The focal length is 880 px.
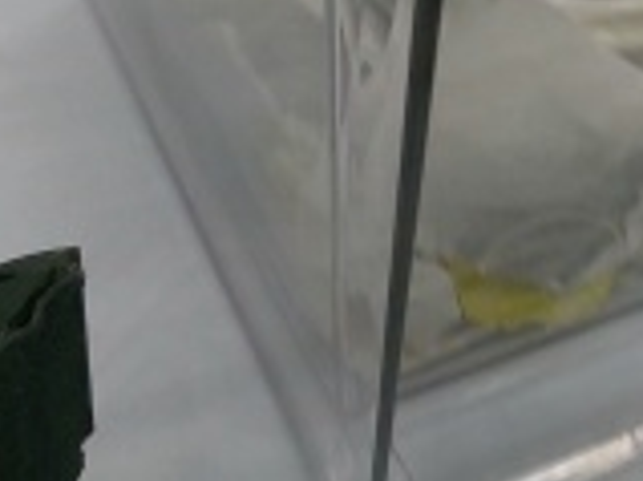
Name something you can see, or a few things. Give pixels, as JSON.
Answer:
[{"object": "clear box", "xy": [580, 135]}]

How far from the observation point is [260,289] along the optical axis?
0.561ft

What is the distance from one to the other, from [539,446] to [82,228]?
4.05 inches

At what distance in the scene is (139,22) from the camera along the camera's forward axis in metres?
0.199

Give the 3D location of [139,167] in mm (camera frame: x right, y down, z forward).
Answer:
(-42, -17, 200)

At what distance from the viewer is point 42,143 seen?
0.206m

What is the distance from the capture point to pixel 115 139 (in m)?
0.207

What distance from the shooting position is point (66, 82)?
0.222 m

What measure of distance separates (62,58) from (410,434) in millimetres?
139

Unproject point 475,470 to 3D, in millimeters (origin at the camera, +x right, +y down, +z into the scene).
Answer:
(26, 39, 149)

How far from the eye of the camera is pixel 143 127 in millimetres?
210

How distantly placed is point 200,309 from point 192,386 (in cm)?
1.8

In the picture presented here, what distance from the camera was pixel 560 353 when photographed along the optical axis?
0.166 metres

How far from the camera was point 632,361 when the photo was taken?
16.4cm
